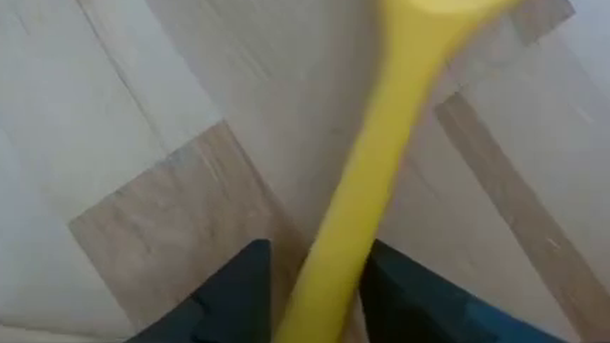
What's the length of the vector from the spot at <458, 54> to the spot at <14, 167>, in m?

about 0.113m

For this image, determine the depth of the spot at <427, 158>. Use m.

about 0.117m

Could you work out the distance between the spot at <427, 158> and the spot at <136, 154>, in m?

about 0.072m

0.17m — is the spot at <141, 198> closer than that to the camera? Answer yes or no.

yes

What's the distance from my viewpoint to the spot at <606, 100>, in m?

about 0.122m

